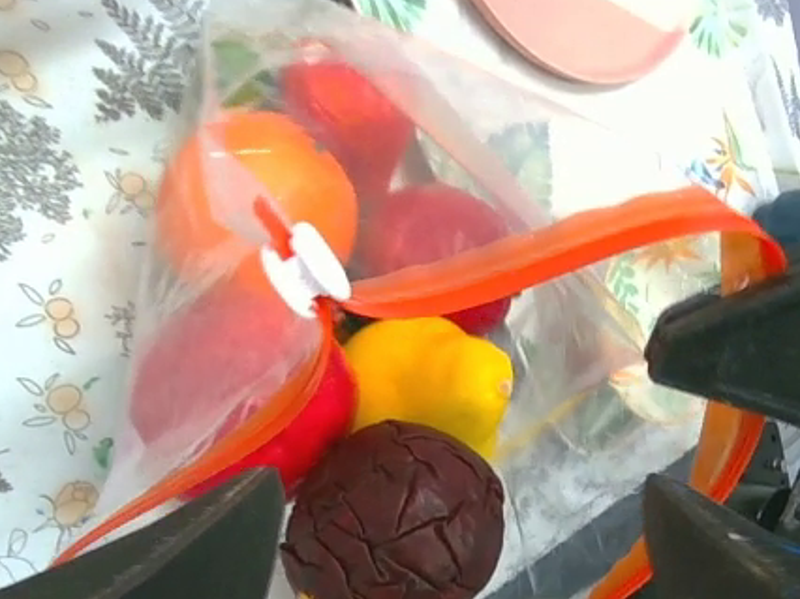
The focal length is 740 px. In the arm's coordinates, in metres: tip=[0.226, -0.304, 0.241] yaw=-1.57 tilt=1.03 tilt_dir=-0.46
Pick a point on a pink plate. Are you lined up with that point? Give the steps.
Pink plate: at (575, 6)
Where the gripper would land if it went straight down: (165, 438)
Error right in the image ≈ 0.214 m
Error up in the image ≈ 0.245 m
Image right, in the arm's axes = (cos(yaw), sin(yaw)) = (cos(-1.57), sin(-1.57)) = (0.001, -1.000)
Image up, in the arm's axes = (-sin(yaw), cos(yaw)) = (1.000, 0.001)
Move = error right · image right + error up · image up = 0.214 · (0.001, -1.000) + 0.245 · (1.000, 0.001) = (0.245, -0.214) m
New position = tip + move = (0.226, -0.304) + (0.245, -0.214) = (0.471, -0.518) m
Distance to move = √(0.245² + (-0.214)²) = 0.325 m
Lined up (within 0.02 m)? 0.325 ≥ 0.02, so no
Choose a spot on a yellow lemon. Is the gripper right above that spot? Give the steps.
Yellow lemon: at (429, 380)
Where the gripper would land if it went straight down: (165, 438)
Error right in the image ≈ 0.055 m
Error up in the image ≈ 0.024 m
Image right, in the arm's axes = (cos(yaw), sin(yaw)) = (cos(-1.57), sin(-1.57)) = (0.001, -1.000)
Image up, in the arm's axes = (-sin(yaw), cos(yaw)) = (1.000, 0.001)
Move = error right · image right + error up · image up = 0.055 · (0.001, -1.000) + 0.024 · (1.000, 0.001) = (0.024, -0.055) m
New position = tip + move = (0.226, -0.304) + (0.024, -0.055) = (0.250, -0.359) m
Distance to move = √(0.024² + (-0.055)²) = 0.060 m
Lined up (within 0.02 m)? 0.060 ≥ 0.02, so no
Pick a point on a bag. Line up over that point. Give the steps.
Bag: at (594, 451)
Where the gripper would land if it went straight down: (165, 438)
Error right in the image ≈ 0.261 m
Error up in the image ≈ -0.015 m
Image right, in the arm's axes = (cos(yaw), sin(yaw)) = (cos(-1.57), sin(-1.57)) = (0.001, -1.000)
Image up, in the arm's axes = (-sin(yaw), cos(yaw)) = (1.000, 0.001)
Move = error right · image right + error up · image up = 0.261 · (0.001, -1.000) + (-0.015) · (1.000, 0.001) = (-0.015, -0.261) m
New position = tip + move = (0.226, -0.304) + (-0.015, -0.261) = (0.211, -0.565) m
Distance to move = √((-0.015)² + (-0.261)²) = 0.261 m
Lined up to begin with (within 0.02 m)? 0.261 ≥ 0.02, so no
